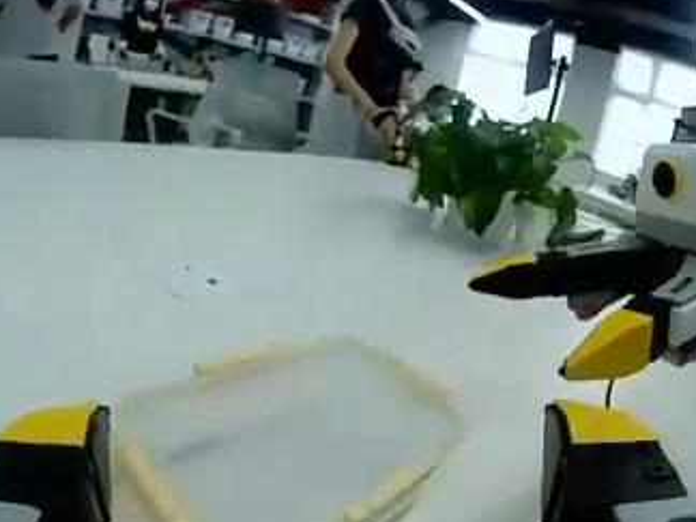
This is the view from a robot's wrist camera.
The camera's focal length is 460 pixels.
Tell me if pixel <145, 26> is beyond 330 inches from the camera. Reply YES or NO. NO
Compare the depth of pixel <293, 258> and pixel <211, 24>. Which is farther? pixel <211, 24>
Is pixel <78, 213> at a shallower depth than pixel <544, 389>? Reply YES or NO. NO
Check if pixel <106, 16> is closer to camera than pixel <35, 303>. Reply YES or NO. NO
